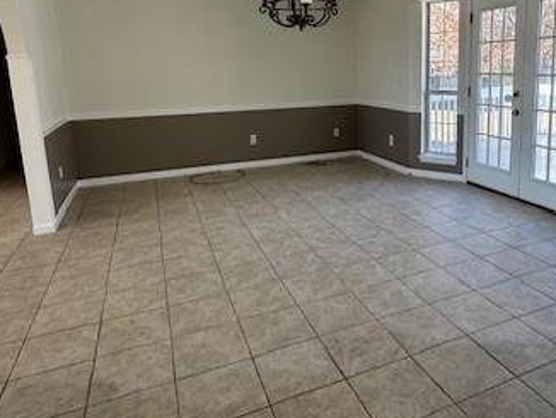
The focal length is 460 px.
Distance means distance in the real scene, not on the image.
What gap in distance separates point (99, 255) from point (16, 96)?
1455 mm

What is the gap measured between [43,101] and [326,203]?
268 centimetres

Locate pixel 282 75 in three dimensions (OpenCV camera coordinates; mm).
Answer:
(91, -1833, 6113)

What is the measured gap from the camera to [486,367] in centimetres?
212

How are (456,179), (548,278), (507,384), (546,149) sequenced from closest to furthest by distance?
(507,384)
(548,278)
(546,149)
(456,179)

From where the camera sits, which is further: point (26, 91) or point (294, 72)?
point (294, 72)

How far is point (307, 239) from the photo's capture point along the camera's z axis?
3751mm

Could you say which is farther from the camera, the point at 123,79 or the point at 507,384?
the point at 123,79

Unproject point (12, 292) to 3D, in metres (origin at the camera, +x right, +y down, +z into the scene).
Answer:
(-1.62, 0.48, 3.37)

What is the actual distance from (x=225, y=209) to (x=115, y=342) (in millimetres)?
2125

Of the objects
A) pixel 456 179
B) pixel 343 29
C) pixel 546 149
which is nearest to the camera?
pixel 546 149

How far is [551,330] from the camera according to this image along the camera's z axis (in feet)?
7.54

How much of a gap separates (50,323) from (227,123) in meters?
3.65

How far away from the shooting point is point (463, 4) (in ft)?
14.4

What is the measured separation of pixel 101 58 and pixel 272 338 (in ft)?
14.1

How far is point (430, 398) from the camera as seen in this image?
2.00 metres

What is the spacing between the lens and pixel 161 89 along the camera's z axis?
5.79m

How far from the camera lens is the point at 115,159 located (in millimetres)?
5874

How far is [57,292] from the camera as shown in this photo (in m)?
3.31

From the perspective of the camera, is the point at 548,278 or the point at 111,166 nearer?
the point at 548,278

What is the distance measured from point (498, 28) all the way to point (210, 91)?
3575 millimetres

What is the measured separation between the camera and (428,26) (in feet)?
16.0

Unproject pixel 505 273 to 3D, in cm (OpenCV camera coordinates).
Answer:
(152, 43, 290)
